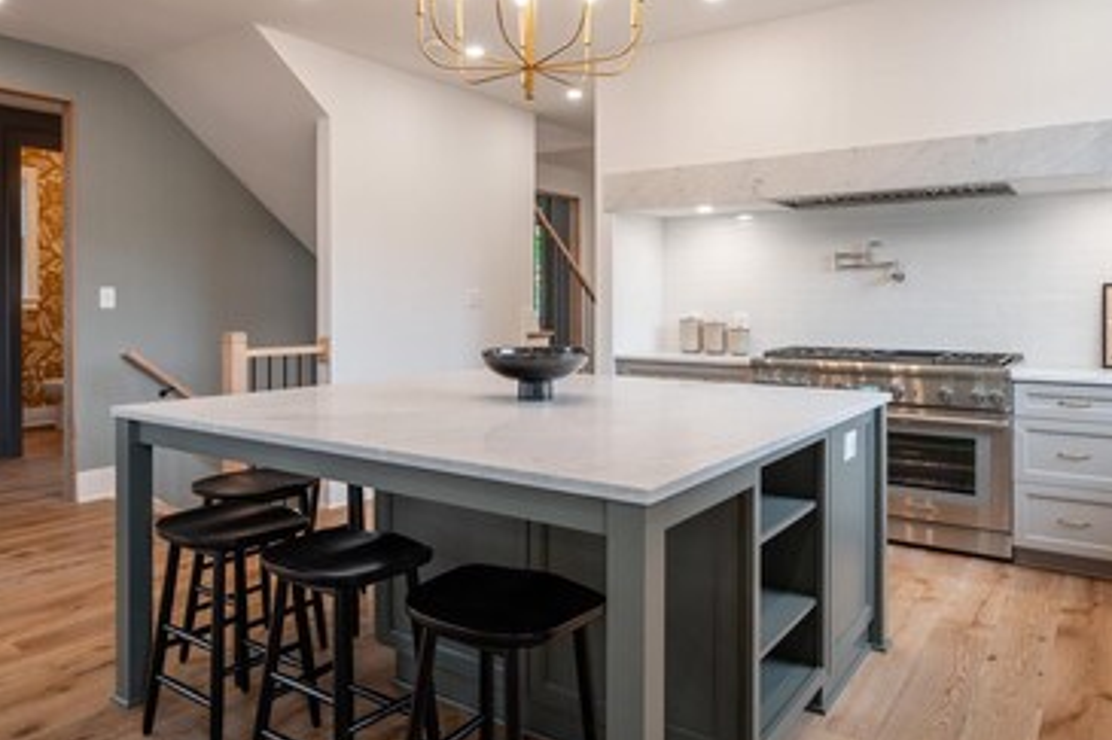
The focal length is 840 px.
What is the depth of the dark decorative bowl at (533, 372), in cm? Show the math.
Opposite edges: (482, 360), (585, 360)
True size: about 31.9 cm
Size in pixels = 585 - 482 = 103 px
Distance from the camera = focal length * true size / size in pixels = 840 * 31.9 / 103 = 260.2 cm
